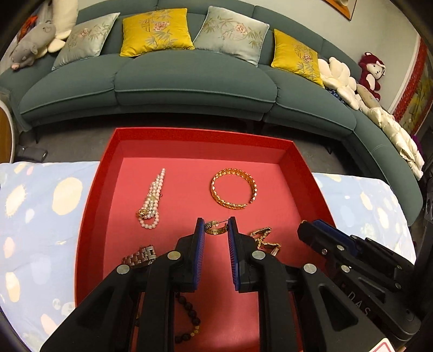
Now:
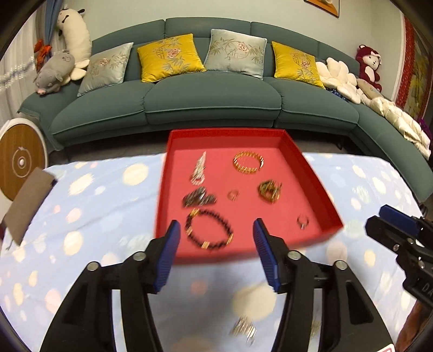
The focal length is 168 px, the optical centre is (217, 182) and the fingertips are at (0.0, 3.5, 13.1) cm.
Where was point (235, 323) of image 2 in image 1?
out of view
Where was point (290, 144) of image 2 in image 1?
[298, 162]
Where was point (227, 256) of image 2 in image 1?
out of view
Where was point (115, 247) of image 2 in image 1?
[49, 308]
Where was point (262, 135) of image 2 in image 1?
[257, 144]
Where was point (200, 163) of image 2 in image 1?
[155, 189]
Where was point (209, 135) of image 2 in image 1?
[178, 139]
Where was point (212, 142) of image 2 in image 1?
[182, 149]
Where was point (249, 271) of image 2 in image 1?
out of view
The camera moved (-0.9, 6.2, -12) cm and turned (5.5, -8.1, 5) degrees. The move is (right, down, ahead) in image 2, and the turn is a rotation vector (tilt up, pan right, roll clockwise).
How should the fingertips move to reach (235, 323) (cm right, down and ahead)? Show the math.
Same point in image 1: out of view, so can't triangulate
Estimated depth ≈ 13.8 cm
Right of the camera ≈ 2.0 cm
Down from the camera ≈ 15.8 cm
Offset = (right, down, depth) - fingertips = (2.0, 15.8, 13.8) - (0.0, 3.5, 13.1) = (2.0, 12.3, 0.7) cm
Is that point where the fingertips would close? no
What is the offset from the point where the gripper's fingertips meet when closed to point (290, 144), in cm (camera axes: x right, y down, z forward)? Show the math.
Same point in image 1: (298, 162)
Lens distortion: small
With the camera's turn undone = (298, 162) rotated by (-5.5, 8.1, -5) degrees = (327, 169)
Disparity in x = 327 - 290 = 37 px
Pixels from centre = 327 - 217 = 110 px
Depth = (focal length · move right - pixels from centre · move ahead) / disparity = (168 · (-0.9) - 110 · (-12)) / 37 = (-151.2 - (-1320)) / 37 = 1168.8 / 37 = 31.6 cm
Right of the camera ≈ 15.0 cm
Down from the camera ≈ -7.7 cm
Offset = (right, down, depth) - fingertips = (15.0, -7.7, 31.6) - (0.0, 3.5, 13.1) = (15.0, -11.2, 18.5) cm
Is that point where the fingertips would close? no
